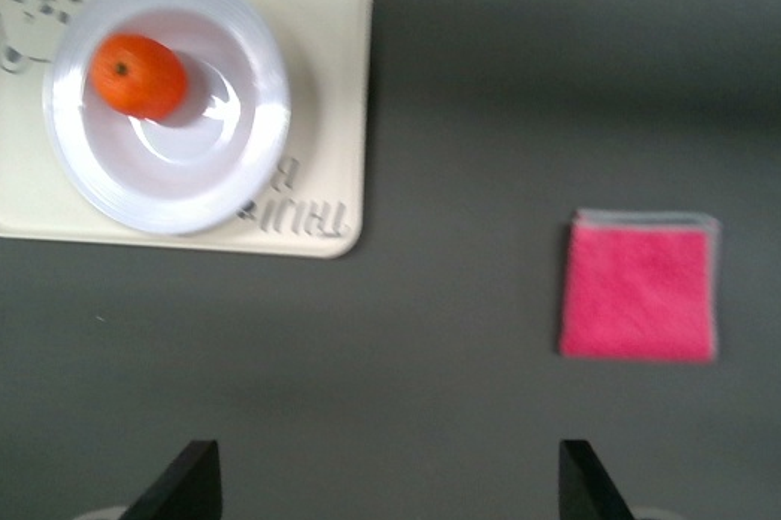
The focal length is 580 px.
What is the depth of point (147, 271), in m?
0.540
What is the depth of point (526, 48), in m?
0.482
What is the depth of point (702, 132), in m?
0.470
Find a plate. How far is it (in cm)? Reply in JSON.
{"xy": [178, 175], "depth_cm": 52.8}
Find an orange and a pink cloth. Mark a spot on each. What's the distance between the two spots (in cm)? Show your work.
Orange: pixel (138, 75), depth ≈ 46.5 cm
Pink cloth: pixel (639, 284), depth ≈ 46.6 cm
Offset in the image plane ≈ 44.0 cm
Depth offset = 46.6 - 46.5 = 0.1 cm
Straight-line distance = √(offset in the image plane² + depth offset²) = √(44.0² + 0.1²) = 44.0 cm
